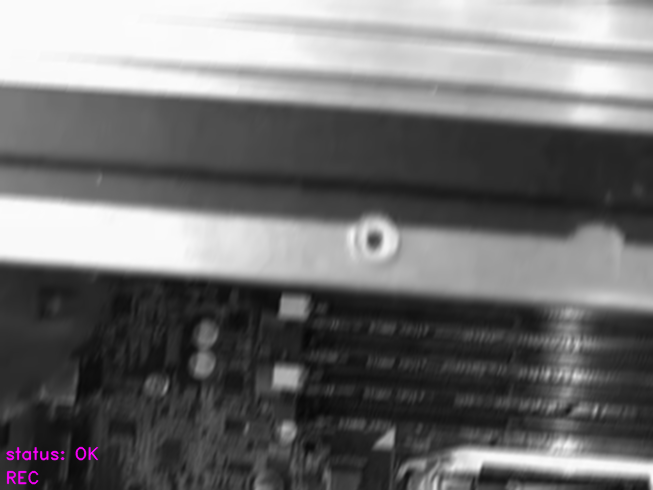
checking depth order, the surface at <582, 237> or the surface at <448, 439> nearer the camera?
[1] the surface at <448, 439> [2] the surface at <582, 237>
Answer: 2
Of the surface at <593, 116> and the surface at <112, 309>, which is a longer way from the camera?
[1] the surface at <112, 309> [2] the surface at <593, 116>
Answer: 2
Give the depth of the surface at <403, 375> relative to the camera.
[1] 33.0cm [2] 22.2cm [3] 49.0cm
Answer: 2
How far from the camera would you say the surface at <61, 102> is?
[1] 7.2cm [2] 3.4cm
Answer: 1
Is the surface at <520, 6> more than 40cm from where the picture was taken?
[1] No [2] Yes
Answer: 1
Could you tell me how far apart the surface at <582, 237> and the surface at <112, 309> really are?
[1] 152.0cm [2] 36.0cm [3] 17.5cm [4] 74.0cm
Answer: 3
